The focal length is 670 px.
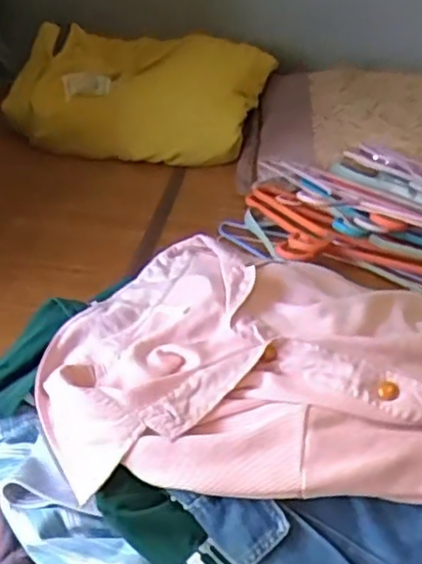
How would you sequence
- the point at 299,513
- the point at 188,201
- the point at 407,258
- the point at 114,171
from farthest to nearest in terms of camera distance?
the point at 114,171 → the point at 188,201 → the point at 407,258 → the point at 299,513

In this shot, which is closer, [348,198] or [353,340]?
[353,340]

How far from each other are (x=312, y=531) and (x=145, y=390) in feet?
0.589

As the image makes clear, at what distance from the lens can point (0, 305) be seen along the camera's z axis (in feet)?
3.255

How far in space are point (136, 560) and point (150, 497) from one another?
6.3cm

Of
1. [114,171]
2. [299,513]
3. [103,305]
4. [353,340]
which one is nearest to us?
[299,513]

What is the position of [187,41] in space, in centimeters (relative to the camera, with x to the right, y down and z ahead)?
(-4.9, -48.4, 137.7)

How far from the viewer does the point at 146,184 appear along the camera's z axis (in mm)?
1324

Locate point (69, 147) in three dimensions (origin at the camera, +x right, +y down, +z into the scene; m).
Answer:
(-0.280, -0.266, 1.327)

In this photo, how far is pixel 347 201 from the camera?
106.4 cm

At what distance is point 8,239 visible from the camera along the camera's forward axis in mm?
1122

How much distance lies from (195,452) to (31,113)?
0.950 meters

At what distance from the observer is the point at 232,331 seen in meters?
0.639

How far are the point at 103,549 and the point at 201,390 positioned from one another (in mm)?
180

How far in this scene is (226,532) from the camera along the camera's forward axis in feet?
1.784

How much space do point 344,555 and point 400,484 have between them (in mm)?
73

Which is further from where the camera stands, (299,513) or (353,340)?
(353,340)

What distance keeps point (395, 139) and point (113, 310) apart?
83.3cm

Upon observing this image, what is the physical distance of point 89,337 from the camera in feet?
2.170

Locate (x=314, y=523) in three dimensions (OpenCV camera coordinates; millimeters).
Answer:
(84, 197, 543)

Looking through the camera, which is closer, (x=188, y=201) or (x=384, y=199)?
(x=384, y=199)

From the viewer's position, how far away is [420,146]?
51.79 inches

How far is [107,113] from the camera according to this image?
52.46 inches
